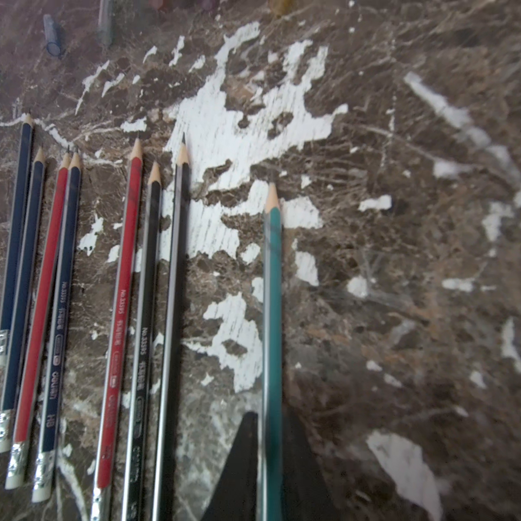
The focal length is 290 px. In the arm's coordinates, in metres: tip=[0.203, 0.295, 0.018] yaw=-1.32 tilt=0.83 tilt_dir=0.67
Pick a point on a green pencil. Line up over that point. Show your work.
Green pencil: at (272, 292)
Going straight down, the gripper lands at: (282, 420)
Error right in the picture ≈ -0.002 m
Error up in the picture ≈ 0.043 m
Picture right, in the arm's axes = (cos(yaw), sin(yaw)) = (cos(-1.32), sin(-1.32)) = (0.248, -0.969)
Picture up, in the arm's axes = (-sin(yaw), cos(yaw)) = (0.969, 0.248)
Move = error right × picture right + error up × picture up = -0.002 × (0.248, -0.969) + 0.043 × (0.969, 0.248) = (0.041, 0.013) m
Target = tip + move = (0.203, 0.295) + (0.041, 0.013) = (0.244, 0.308) m
Distance to move = √(0.041² + 0.013²) = 0.043 m
Lined up already (within 0.02 m)? 0.043 ≥ 0.02, so no
